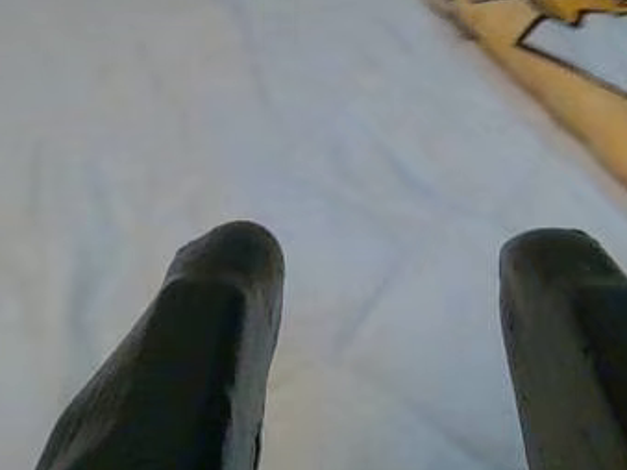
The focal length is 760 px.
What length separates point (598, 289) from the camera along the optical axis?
78 millimetres

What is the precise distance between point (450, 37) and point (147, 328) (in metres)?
0.485

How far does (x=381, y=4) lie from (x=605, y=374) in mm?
547

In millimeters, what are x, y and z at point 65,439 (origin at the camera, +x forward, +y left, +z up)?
(67, 22, -18)

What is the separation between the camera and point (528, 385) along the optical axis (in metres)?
0.094

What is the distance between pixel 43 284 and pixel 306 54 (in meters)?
0.254

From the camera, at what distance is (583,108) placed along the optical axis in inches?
16.53

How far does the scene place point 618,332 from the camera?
7.0 cm

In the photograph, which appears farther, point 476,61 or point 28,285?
point 476,61

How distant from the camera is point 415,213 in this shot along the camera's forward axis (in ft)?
1.230

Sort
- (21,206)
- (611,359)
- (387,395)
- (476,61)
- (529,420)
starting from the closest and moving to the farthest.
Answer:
(611,359), (529,420), (387,395), (21,206), (476,61)

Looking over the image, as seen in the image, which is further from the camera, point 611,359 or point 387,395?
point 387,395

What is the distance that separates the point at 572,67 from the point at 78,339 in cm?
32.2

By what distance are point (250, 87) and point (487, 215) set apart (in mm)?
188

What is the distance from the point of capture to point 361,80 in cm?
48.2

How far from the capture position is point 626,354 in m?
0.067

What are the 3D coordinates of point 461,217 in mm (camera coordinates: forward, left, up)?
(371, -73, 9)

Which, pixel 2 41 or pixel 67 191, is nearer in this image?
pixel 67 191

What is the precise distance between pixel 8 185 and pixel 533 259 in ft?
1.221

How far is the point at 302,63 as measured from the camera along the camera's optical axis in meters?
0.506

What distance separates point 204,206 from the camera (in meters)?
0.385

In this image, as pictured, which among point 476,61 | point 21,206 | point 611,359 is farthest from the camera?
point 476,61

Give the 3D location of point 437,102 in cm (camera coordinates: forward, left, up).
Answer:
(45.5, -7.5, 8.1)
